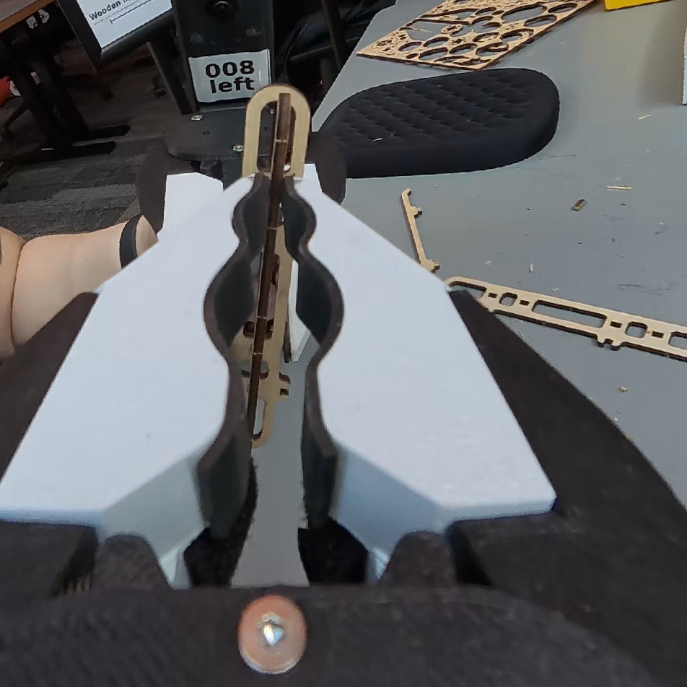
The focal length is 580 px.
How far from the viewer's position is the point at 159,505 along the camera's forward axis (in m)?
0.07

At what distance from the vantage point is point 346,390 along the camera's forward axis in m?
0.08

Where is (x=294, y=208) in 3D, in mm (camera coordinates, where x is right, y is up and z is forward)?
(-11, 29, 118)

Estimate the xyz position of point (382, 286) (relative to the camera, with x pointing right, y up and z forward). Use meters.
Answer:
(0.006, 0.011, 0.098)

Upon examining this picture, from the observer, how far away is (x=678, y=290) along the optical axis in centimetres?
28.8

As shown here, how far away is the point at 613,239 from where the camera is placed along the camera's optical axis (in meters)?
0.32

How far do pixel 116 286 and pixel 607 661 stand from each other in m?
0.08

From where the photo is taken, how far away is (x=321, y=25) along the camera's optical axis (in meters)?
1.05

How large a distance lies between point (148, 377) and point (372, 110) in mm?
428

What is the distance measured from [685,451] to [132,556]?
23.0 centimetres

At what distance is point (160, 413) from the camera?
7.6 centimetres

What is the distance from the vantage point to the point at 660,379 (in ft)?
0.86

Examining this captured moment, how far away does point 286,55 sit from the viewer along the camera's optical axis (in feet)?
3.60

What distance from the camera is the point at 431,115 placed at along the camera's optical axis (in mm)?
425

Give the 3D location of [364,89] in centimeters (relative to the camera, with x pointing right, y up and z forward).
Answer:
(1.9, 25.3, 53.7)
